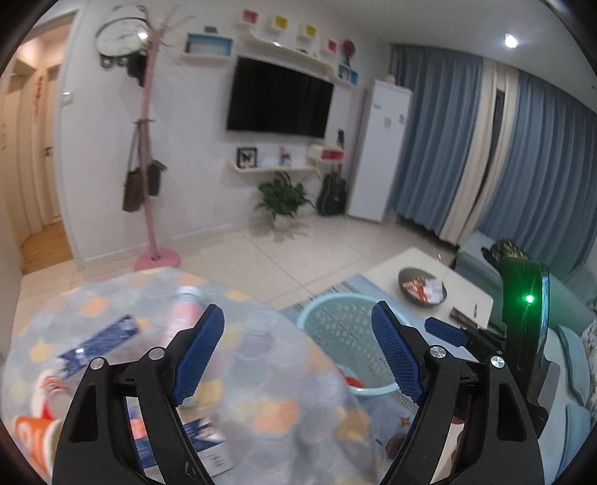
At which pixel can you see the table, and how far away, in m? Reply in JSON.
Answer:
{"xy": [261, 373], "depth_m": 0.247}

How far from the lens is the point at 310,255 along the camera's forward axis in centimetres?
190.5

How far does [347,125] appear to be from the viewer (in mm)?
2340

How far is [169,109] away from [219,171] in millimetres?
657

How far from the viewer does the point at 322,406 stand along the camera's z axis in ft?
0.716

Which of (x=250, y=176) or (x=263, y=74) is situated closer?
(x=263, y=74)

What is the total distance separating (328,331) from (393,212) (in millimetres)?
2669

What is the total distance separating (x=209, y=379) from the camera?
22.6 cm

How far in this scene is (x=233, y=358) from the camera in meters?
0.258

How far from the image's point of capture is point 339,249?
206.7 cm

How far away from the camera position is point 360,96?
7.319 ft

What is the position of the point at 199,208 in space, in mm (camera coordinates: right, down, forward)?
(-796, -308, 1715)

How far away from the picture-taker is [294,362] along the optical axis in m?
0.268

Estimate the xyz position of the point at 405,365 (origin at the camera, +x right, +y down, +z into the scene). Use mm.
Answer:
(43, 47, 76)

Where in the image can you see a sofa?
(574, 335)

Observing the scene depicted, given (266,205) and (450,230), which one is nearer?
(266,205)

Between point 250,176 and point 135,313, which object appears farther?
point 250,176

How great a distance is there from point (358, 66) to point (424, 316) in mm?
2634

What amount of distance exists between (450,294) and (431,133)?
2.072m
